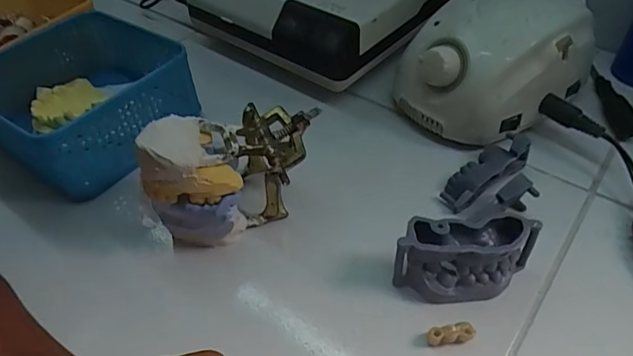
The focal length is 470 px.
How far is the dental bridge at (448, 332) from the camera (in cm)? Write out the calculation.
Endpoints: (426, 339), (475, 330)
Actual size ≈ 2.7 cm
Size in the image = √((475 - 426)² + (339 - 330)²) = 50 px
Distance = focal length · actual size / size in the image = 470 · 2.7 / 50 = 25.4 cm
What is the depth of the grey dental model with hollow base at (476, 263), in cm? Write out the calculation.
Endpoints: (394, 260), (530, 255)
Actual size ≈ 7.8 cm
Size in the image = √((530 - 394)² + (260 - 255)²) = 136 px
Distance = focal length · actual size / size in the image = 470 · 7.8 / 136 = 27.0 cm
